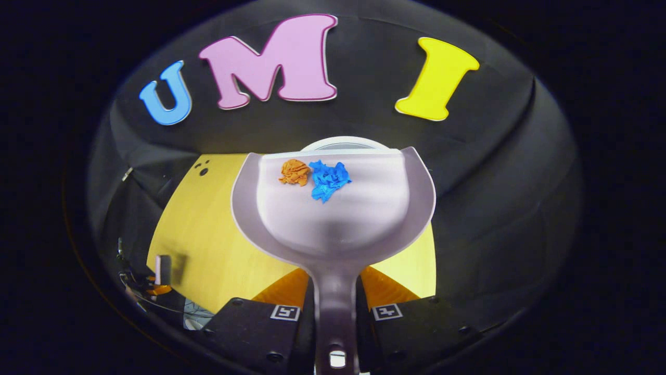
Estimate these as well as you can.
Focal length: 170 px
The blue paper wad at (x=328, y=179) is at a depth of 169 mm.
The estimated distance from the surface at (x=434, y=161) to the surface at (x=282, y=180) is 582 mm.
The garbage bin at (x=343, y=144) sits 355 mm from the camera.
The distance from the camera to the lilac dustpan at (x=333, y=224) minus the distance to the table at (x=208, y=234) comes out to -261 mm.
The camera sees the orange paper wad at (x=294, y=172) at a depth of 180 mm.
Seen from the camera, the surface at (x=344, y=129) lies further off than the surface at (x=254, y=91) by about 137 mm.
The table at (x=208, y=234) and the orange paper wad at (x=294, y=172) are 475 mm apart.
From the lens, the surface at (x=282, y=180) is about 178 mm away.
